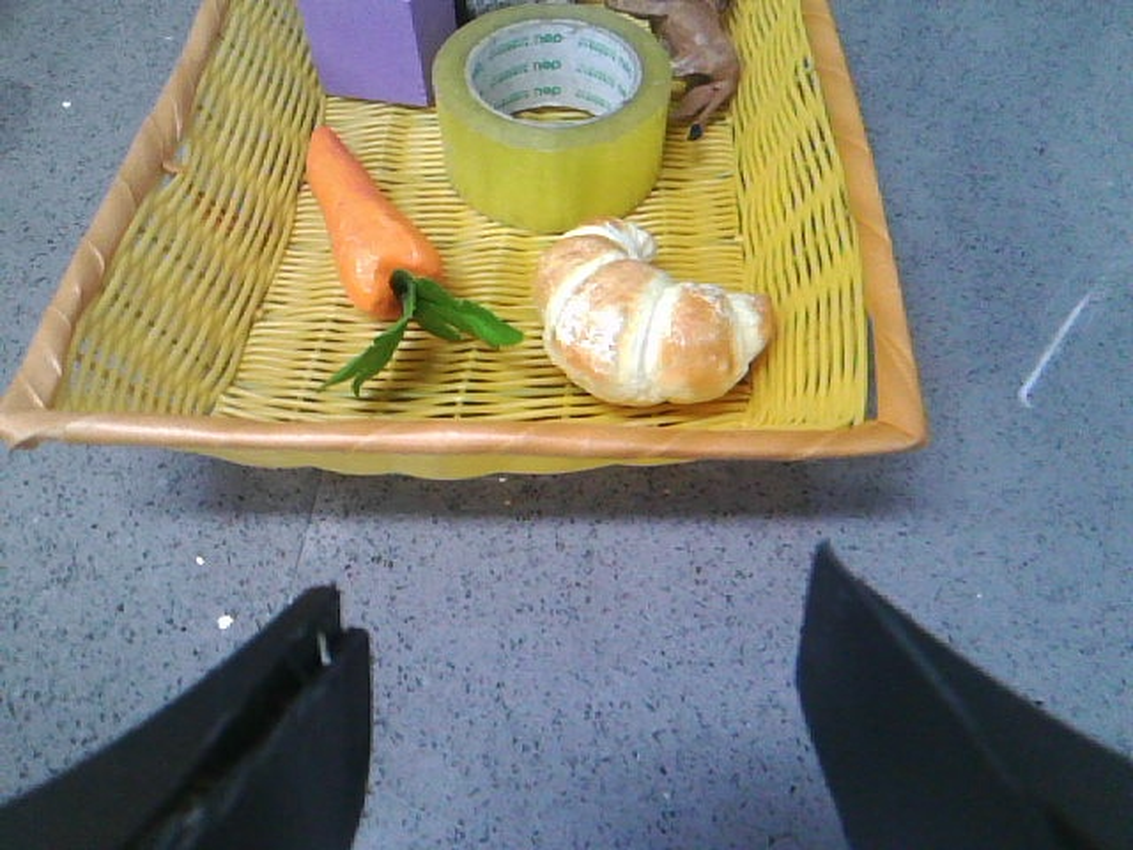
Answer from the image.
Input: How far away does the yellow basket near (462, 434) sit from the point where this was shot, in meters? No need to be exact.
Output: The yellow basket near (462, 434) sits about 0.27 m away.
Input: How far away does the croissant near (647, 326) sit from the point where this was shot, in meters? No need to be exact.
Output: The croissant near (647, 326) sits about 0.31 m away.
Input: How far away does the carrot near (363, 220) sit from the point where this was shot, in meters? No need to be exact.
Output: The carrot near (363, 220) sits about 0.36 m away.
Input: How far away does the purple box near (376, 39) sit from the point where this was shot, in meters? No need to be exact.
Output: The purple box near (376, 39) sits about 0.43 m away.
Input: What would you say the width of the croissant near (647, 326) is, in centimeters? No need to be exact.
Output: I'd put it at 5 cm.
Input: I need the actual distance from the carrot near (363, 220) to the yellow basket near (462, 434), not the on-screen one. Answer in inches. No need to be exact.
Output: The distance is about 5 in.
